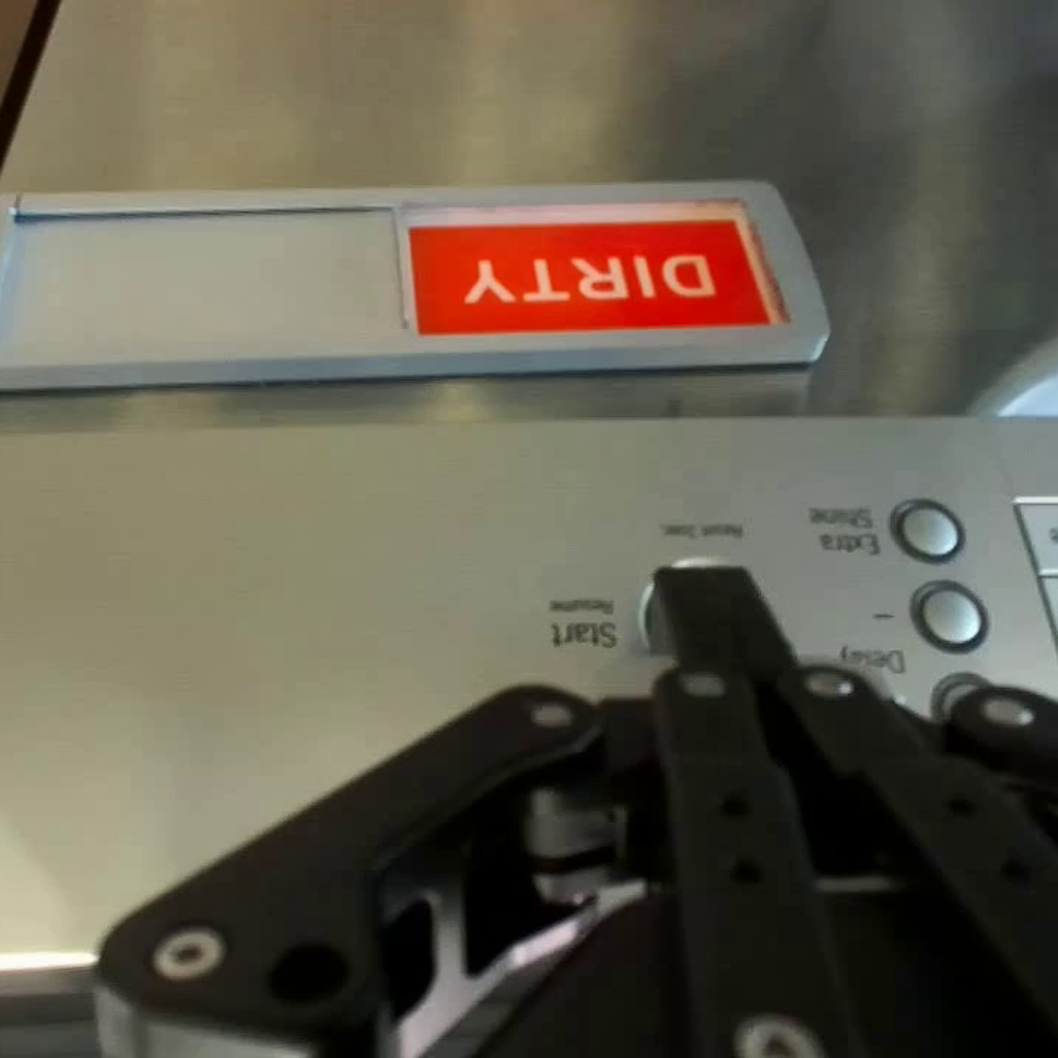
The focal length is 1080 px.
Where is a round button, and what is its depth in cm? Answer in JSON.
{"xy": [929, 534], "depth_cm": 19.0}
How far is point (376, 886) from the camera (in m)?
0.09
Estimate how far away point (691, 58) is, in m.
0.30
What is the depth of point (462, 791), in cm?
10.5
